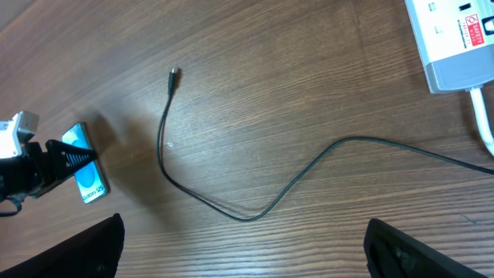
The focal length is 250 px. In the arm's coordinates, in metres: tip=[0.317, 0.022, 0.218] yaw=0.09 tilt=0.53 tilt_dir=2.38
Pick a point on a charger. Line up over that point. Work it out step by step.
Charger: pixel (247, 220)
Going straight down, the gripper lands at: (312, 161)
Gap right in the picture ≈ -0.088 m
Gap up in the picture ≈ -0.086 m
Picture right, in the arm's axes = (cos(yaw), sin(yaw)) = (cos(0.09), sin(0.09)) = (0.996, 0.090)
Picture up, in the arm's axes = (-sin(yaw), cos(yaw)) = (-0.090, 0.996)
Move = gap right × picture right + gap up × picture up = -0.088 × (0.996, 0.090) + (-0.086) × (-0.090, 0.996) = (-0.080, -0.094) m
New position = tip + move = (0.317, 0.022) + (-0.080, -0.094) = (0.237, -0.072) m
Distance to move = √((-0.080)² + (-0.094)²) = 0.123 m
Lined up to begin with (within 0.02 m)? 0.123 ≥ 0.02, so no
